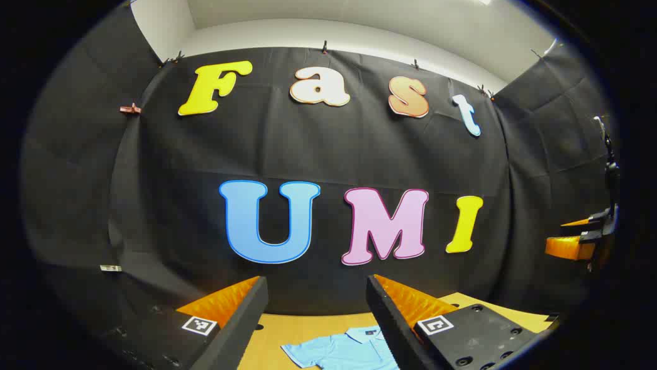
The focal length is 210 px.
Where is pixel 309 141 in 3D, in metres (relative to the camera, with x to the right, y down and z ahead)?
(-0.067, -0.172, 0.690)

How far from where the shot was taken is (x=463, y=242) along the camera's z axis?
0.80 meters

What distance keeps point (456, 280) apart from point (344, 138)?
986 mm

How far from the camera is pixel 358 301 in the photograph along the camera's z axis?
0.71 m

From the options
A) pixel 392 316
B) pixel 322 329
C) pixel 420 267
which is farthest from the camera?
pixel 420 267

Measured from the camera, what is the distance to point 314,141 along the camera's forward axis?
69.6 centimetres

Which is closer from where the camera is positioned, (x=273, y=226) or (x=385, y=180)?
(x=273, y=226)

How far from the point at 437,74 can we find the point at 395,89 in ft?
1.32

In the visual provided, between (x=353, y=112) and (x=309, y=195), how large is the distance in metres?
0.41

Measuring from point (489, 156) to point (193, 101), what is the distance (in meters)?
1.46

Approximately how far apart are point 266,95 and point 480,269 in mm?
1442

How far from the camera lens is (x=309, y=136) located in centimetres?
69.4

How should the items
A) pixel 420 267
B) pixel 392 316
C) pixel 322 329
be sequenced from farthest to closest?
pixel 420 267, pixel 322 329, pixel 392 316

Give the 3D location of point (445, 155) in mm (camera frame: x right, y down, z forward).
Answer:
(528, -151, 803)

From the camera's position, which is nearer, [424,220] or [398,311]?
[398,311]

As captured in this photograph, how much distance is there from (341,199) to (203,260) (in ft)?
1.83

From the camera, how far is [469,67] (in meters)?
1.03

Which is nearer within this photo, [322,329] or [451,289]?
[322,329]

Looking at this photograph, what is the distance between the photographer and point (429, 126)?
2.650 feet

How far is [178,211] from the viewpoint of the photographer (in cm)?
56.7

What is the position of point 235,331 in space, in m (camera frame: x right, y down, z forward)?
(-0.045, 0.082, 0.066)

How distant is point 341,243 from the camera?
68.9 centimetres

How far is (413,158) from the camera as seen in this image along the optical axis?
78.0cm
